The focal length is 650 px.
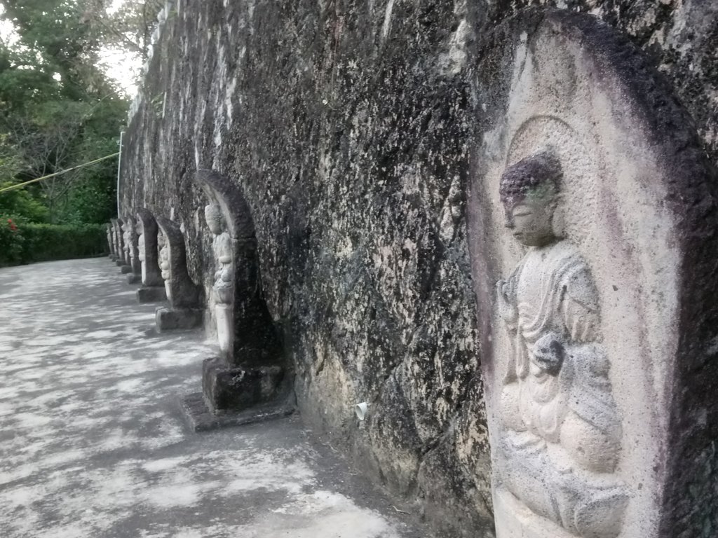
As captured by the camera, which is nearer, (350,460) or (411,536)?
(411,536)

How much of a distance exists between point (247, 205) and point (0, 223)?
15596 mm

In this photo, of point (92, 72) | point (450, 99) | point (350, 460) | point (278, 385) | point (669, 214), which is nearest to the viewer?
point (669, 214)

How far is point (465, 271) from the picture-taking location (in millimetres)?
2250

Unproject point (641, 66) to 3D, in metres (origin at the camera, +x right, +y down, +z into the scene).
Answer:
(0.57, -0.41, 1.32)

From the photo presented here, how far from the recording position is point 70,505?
9.28ft

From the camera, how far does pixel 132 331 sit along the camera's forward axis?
671 centimetres

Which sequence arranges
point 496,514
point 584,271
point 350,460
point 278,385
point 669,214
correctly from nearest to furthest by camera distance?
1. point 669,214
2. point 584,271
3. point 496,514
4. point 350,460
5. point 278,385

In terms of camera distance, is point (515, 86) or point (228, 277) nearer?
point (515, 86)

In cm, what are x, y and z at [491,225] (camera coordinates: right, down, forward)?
(36, -12, 177)

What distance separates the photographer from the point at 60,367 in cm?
533

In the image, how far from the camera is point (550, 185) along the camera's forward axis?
1.48m

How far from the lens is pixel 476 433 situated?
2199 mm

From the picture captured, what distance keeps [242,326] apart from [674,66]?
298 centimetres

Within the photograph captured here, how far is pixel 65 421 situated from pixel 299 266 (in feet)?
5.71

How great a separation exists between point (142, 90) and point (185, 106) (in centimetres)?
529

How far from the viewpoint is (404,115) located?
2.60 m

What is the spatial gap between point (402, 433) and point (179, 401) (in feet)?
6.82

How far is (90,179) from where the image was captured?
72.5ft

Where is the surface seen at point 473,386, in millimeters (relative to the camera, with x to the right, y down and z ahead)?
(390, 399, 2213)

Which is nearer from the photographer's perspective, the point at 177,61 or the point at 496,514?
the point at 496,514

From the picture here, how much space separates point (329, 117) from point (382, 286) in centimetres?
104

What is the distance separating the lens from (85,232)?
20.4 metres
